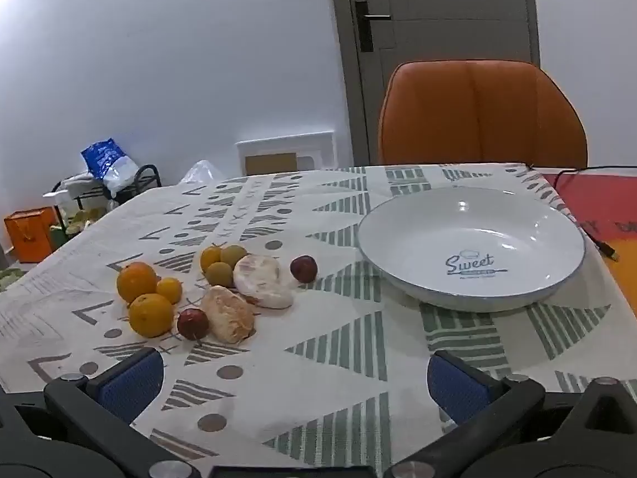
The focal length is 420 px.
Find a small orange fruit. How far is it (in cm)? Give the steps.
Position in the image: (150, 313)
Opposite edges: (149, 293), (153, 337)
Apparent size = sqrt((153 - 149)^2 + (337 - 293)^2) = 44 px
Real size ≈ 3.6 cm
Distance from the camera = focal length * real size / apparent size = 420 * 3.6 / 44 = 34.4 cm
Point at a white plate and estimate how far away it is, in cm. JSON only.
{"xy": [458, 248], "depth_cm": 37.9}
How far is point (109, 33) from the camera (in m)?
1.758
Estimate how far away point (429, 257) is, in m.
0.374
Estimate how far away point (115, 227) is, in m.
0.598
